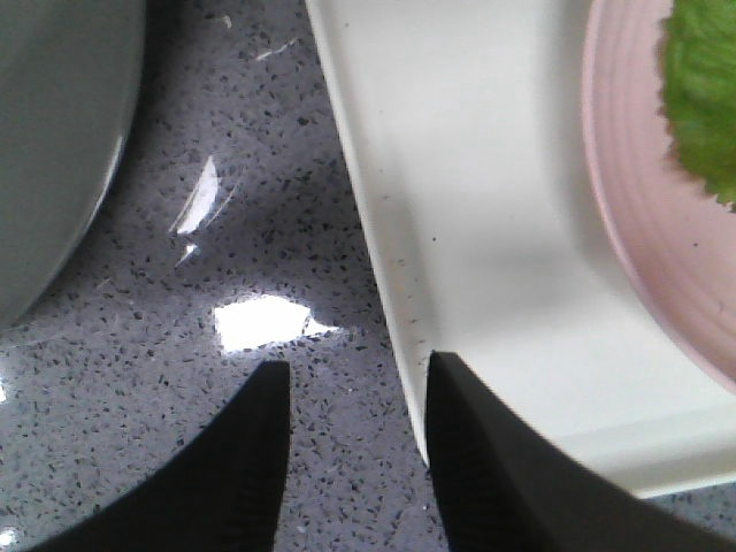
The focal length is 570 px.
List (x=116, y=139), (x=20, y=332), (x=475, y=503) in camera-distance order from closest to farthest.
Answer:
(x=475, y=503) → (x=116, y=139) → (x=20, y=332)

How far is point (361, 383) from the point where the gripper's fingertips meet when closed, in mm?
76

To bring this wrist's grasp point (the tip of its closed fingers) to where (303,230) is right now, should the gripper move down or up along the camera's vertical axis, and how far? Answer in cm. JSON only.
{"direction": "up", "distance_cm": 3.7}

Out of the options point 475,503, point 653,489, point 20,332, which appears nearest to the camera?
point 475,503

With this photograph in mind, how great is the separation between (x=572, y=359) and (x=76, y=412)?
0.170 meters

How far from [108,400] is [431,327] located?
0.382 feet

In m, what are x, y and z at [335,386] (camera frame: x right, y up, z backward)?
(-0.006, -0.047, -0.195)

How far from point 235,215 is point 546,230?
10.0cm

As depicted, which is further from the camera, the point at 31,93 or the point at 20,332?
the point at 20,332

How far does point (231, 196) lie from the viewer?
0.189 meters

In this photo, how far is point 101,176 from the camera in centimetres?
15.4

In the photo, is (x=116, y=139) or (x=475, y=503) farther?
(x=116, y=139)

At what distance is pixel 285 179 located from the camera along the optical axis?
0.614 feet

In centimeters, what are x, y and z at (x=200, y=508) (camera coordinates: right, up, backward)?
(-1.8, -3.0, -6.7)

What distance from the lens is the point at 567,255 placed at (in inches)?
6.97

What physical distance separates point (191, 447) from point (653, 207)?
0.498 feet

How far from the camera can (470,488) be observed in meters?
0.088

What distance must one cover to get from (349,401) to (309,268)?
4.8cm

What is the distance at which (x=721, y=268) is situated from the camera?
17.4 cm

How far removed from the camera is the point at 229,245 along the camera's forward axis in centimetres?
19.1

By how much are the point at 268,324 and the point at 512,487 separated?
132 mm

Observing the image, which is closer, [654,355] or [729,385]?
[729,385]

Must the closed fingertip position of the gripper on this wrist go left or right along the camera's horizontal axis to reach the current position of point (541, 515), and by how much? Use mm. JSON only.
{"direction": "right", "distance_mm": 21}

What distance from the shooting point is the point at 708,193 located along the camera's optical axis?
0.172 meters

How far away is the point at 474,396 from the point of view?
0.097 m

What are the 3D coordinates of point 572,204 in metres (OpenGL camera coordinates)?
(0.067, 0.014, -0.176)

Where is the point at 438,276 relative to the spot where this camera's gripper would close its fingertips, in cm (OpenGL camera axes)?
(2.6, 2.2, -5.6)
